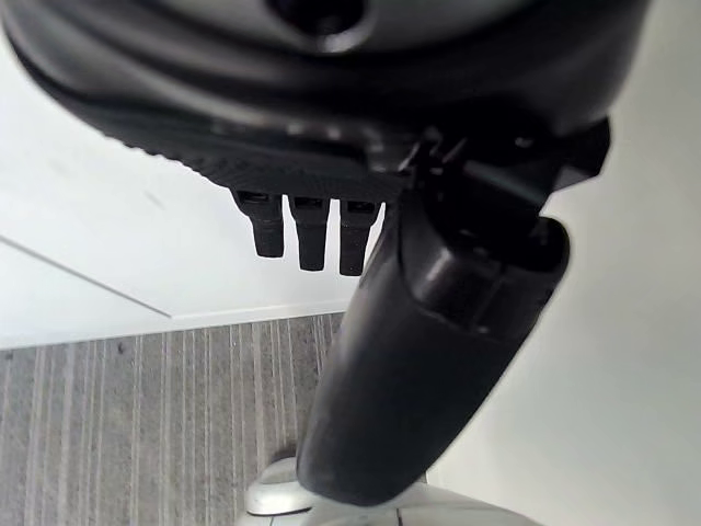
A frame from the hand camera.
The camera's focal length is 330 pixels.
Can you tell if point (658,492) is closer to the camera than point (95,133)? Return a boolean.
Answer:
True
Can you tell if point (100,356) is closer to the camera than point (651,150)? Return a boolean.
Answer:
False
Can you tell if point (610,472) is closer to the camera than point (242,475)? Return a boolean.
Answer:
True
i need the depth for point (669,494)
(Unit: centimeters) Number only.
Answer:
12.9
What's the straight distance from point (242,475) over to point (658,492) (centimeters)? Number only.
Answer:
61.2
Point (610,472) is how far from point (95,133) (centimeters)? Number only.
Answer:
30.5
